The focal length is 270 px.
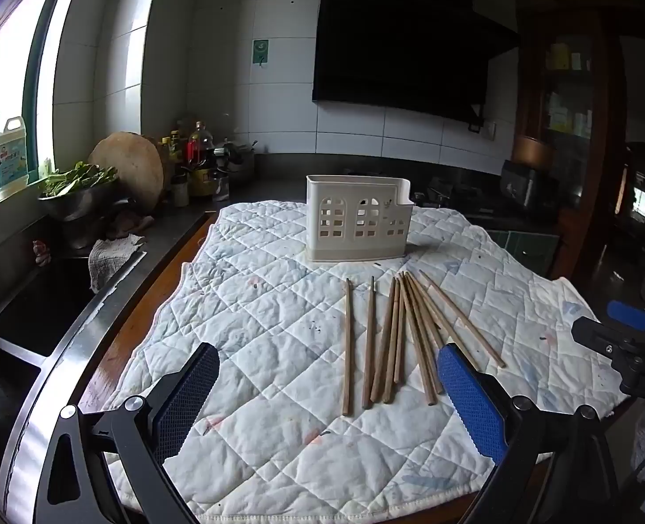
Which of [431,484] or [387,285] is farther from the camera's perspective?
[387,285]

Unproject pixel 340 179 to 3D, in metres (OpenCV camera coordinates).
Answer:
(0.032, -0.150, 0.477)

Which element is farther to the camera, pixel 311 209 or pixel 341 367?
pixel 311 209

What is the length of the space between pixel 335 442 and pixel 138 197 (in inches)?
33.54

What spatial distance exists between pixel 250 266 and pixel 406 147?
113.2cm

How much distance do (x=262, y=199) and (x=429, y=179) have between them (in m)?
0.895

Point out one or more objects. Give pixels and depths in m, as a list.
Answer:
- upright white holder [359,224]: 0.462 m
- quilt [260,319]: 0.342 m

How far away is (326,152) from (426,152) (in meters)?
0.520

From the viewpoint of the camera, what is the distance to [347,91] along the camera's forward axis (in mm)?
1052

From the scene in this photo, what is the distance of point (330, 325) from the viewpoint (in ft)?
1.102

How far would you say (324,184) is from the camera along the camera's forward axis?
41.7 cm

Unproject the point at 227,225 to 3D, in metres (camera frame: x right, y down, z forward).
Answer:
(-0.219, -0.085, 0.601)

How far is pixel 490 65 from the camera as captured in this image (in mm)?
1010

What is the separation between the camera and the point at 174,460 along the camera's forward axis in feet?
0.536

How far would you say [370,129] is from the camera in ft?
3.950

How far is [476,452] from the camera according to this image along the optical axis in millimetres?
173

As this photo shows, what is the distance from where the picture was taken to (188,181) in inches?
33.77

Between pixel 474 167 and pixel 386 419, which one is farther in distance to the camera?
pixel 474 167
